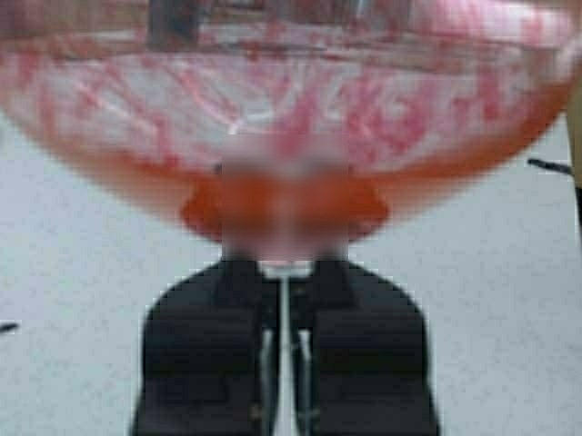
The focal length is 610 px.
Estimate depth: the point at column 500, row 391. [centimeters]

24.3 cm

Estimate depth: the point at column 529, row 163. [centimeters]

53.2 cm

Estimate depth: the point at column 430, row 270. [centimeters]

33.6 cm

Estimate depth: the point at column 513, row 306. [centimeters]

30.6 cm

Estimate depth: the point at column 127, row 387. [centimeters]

23.1 cm

